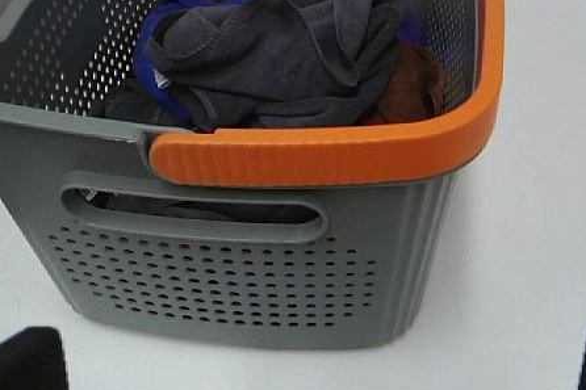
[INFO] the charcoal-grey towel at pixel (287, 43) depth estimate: 16 in.
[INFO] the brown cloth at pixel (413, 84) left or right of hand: Right.
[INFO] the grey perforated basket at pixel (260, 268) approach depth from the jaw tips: 8 in.
